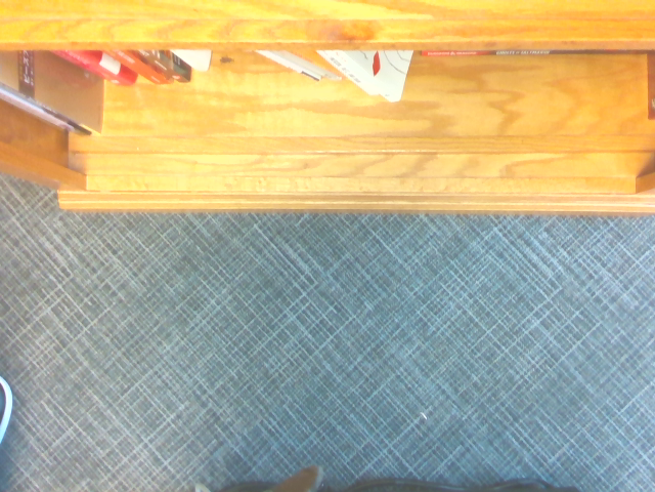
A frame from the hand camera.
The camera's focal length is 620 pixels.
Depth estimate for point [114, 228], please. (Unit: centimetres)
92.2 cm.

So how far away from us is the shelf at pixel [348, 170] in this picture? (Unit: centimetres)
81.6 cm.

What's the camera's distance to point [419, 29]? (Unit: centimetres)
44.2 cm.

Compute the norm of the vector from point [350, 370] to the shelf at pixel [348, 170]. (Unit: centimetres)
29.7 cm.

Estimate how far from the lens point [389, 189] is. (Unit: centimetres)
81.5 cm.

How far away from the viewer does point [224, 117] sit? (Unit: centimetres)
81.6 cm.

